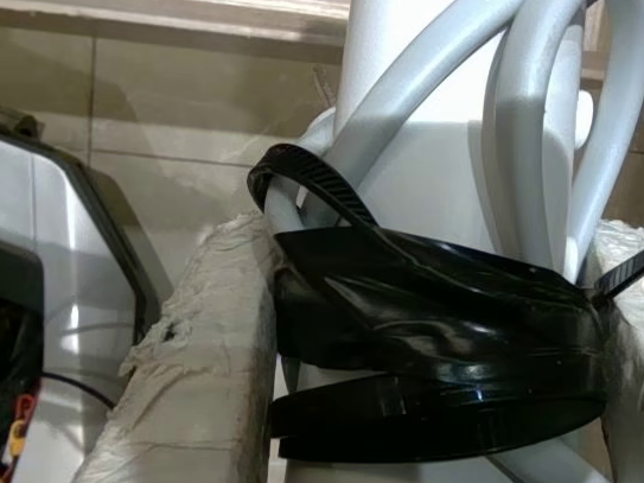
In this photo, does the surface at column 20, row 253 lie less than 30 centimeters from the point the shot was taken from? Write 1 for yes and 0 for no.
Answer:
0
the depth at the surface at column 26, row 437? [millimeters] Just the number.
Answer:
799
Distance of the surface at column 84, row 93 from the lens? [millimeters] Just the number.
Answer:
932
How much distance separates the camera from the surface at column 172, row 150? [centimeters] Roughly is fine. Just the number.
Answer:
95
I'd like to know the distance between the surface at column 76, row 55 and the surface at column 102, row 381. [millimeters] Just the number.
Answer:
406
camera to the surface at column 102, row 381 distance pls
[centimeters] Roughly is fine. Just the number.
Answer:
74
